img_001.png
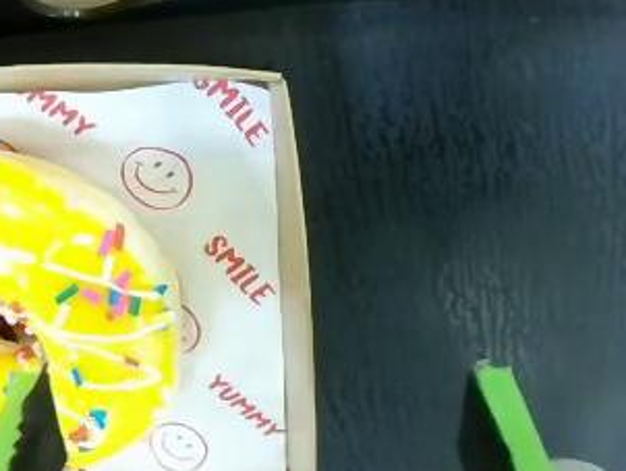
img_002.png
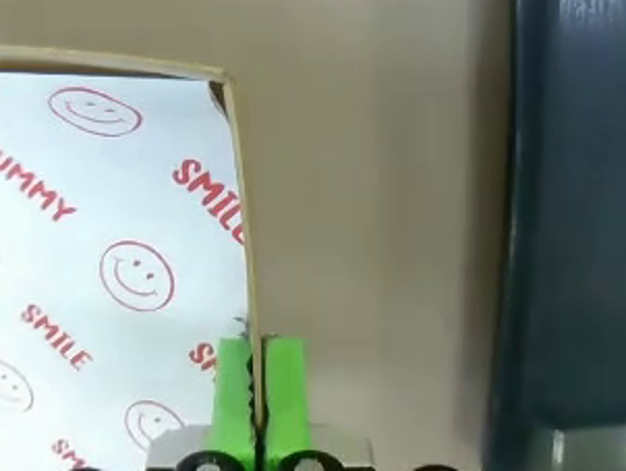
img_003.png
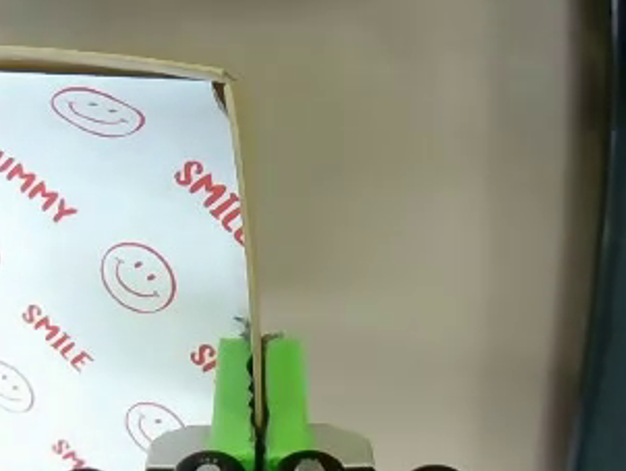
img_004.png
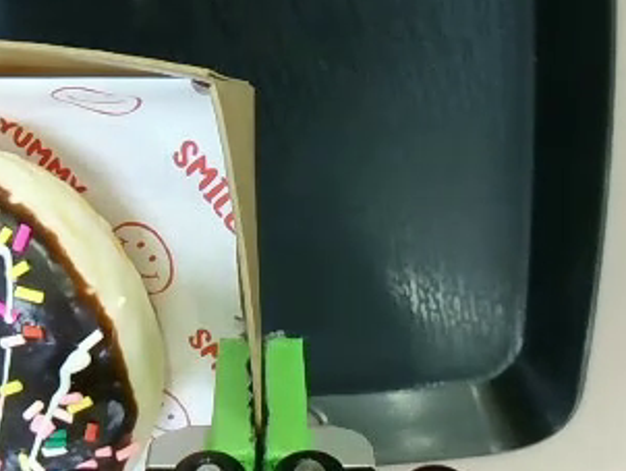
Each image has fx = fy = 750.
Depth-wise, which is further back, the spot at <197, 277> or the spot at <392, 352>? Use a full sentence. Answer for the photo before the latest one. Between the spot at <392, 352> and the spot at <197, 277>, the one that lies farther from the camera is the spot at <392, 352>.
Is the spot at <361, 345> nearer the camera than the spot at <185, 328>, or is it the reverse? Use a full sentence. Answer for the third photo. Between the spot at <361, 345> and the spot at <185, 328>, the one more in the foreground is the spot at <185, 328>.
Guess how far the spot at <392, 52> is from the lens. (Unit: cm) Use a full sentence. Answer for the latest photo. The depth of the spot at <392, 52> is 24.0 centimeters.
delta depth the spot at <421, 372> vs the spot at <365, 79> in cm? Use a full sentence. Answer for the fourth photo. The spot at <421, 372> is farther from the camera than the spot at <365, 79> by 5.7 centimeters.
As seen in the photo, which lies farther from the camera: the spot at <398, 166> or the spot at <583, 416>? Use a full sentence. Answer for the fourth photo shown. Comparing how far the spot at <398, 166> and the spot at <583, 416> are from the camera, the farther is the spot at <583, 416>.
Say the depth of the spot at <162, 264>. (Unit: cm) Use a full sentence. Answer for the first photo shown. The camera is separated from the spot at <162, 264> by 16.4 centimeters.
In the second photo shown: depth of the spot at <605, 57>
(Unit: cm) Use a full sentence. The picture puts the spot at <605, 57> at a depth of 23.7 centimeters.
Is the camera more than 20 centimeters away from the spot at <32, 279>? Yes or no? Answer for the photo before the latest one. no
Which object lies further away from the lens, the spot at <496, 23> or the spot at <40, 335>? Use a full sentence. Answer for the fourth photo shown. Comparing the spot at <496, 23> with the spot at <40, 335>, the object at greater depth is the spot at <496, 23>.
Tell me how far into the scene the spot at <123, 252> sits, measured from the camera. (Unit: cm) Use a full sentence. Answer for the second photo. Relative to the camera, the spot at <123, 252> sits at a depth of 14.5 centimeters.
